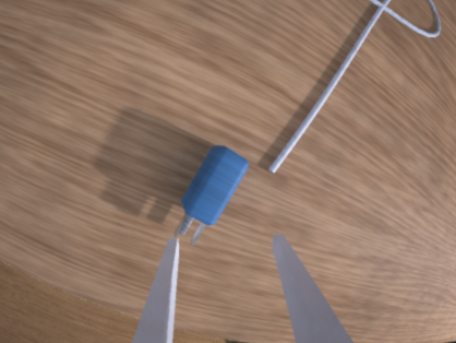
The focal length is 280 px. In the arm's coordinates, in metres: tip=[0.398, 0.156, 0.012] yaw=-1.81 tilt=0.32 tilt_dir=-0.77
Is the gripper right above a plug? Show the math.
Plug: at (211, 189)
Going straight down, the gripper lands at: (209, 217)
Gap right in the image ≈ 0.002 m
Gap up in the image ≈ 0.017 m
Image right, in the arm's axes = (cos(yaw), sin(yaw)) = (cos(-1.81), sin(-1.81)) = (-0.237, -0.972)
Image up, in the arm's axes = (-sin(yaw), cos(yaw)) = (0.972, -0.237)
Move = gap right · image right + gap up · image up = 0.002 · (-0.237, -0.972) + 0.017 · (0.972, -0.237) = (0.016, -0.006) m
Target = tip + move = (0.398, 0.156) + (0.016, -0.006) = (0.414, 0.150) m
Distance to move = √(0.016² + (-0.006)²) = 0.017 m
Lined up (within 0.02 m)? 0.017 < 0.02, so yes
